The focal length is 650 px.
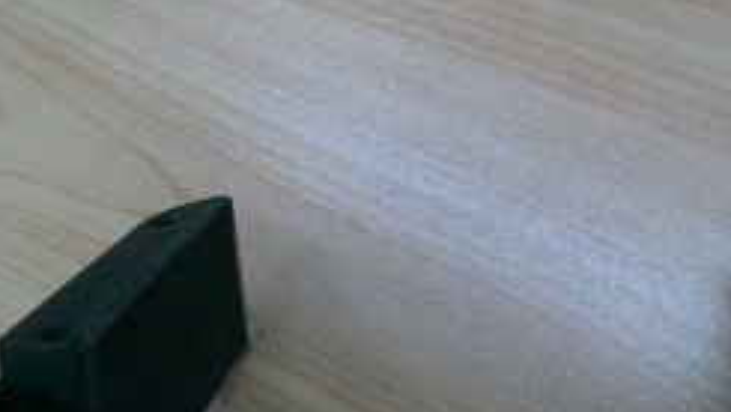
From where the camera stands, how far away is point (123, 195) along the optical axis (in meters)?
0.118

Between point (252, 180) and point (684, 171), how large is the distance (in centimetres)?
7.5

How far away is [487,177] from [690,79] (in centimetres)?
4.4

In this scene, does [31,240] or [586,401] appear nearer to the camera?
[586,401]

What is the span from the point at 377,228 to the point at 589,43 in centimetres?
5.5

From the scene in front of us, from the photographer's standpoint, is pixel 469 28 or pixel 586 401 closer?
pixel 586 401

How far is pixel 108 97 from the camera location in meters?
0.128

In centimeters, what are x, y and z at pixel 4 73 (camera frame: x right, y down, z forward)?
(-6.8, -2.6, 13.4)

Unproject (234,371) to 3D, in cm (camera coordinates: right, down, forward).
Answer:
(-1.9, 2.5, 10.2)

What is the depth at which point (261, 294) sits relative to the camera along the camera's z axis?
0.350ft

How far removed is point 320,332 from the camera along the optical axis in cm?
10.2

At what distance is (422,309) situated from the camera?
10.2 centimetres

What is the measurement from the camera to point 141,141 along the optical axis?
0.403 feet

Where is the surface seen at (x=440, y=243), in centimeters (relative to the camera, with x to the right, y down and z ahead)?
(1.2, 0.6, 10.6)

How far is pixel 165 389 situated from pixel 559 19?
0.097 metres

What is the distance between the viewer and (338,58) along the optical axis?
12.6 centimetres

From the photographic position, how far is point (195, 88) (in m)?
0.127

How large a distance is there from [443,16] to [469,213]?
1.73 inches

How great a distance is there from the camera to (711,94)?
11.2 cm

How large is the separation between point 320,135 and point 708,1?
82 mm

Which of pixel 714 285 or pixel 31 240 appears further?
pixel 31 240
